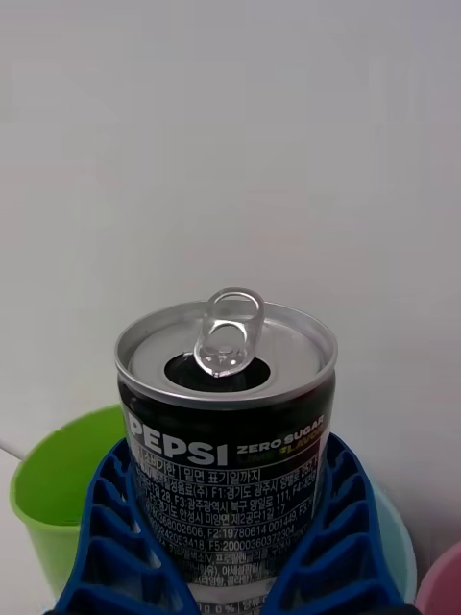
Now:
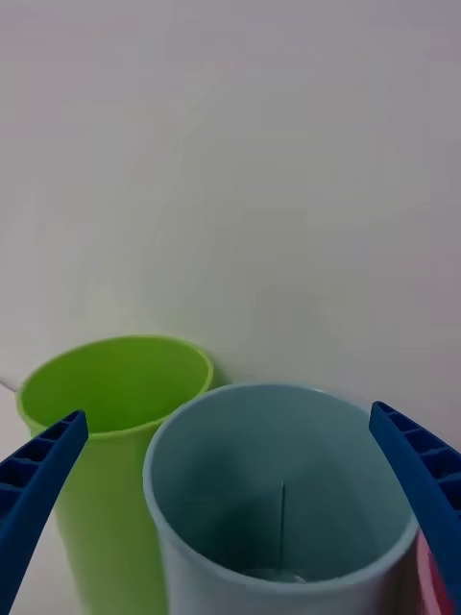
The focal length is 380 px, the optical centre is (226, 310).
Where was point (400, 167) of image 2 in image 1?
[360, 237]
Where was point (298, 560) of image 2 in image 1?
out of view
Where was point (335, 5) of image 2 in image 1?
[279, 94]
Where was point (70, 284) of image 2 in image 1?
[61, 353]
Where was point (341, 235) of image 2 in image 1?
[312, 302]
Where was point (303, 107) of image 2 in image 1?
[262, 184]
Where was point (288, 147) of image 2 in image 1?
[252, 221]
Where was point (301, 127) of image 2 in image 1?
[261, 202]
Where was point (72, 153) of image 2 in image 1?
[51, 231]
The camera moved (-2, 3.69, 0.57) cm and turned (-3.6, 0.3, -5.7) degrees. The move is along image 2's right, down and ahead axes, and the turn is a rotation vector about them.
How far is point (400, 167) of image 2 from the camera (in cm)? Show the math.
In image 1: (360, 237)
Lens distortion: small
Without the rotation = (360, 237) rotated by (3.6, -0.3, 5.7) degrees = (367, 226)
Disparity in y = 226 − 167 = 59 px
Pixels from centre = 226 − 310 = -84 px
Depth = (focal length × move down − pixels from centre × move ahead) / disparity = (380 × 3.69 − (-84) × 0.57) / 59 = (1402.2 − (-47.88)) / 59 = 1450.08 / 59 = 24.6 cm
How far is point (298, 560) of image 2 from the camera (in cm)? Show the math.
In image 1: out of view, so can't triangulate
Depth ≈ 35.2 cm
